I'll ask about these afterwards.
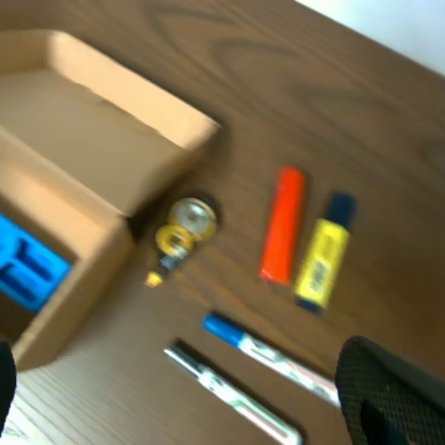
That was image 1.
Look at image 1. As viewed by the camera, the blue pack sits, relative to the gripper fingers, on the left.
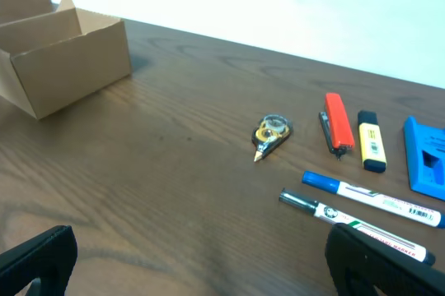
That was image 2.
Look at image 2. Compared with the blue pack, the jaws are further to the left in the image.
